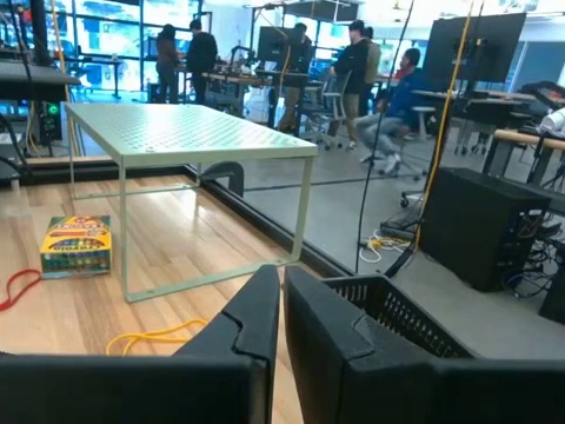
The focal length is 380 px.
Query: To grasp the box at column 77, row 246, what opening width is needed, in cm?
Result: 7.3
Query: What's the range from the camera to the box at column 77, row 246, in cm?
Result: 43.0
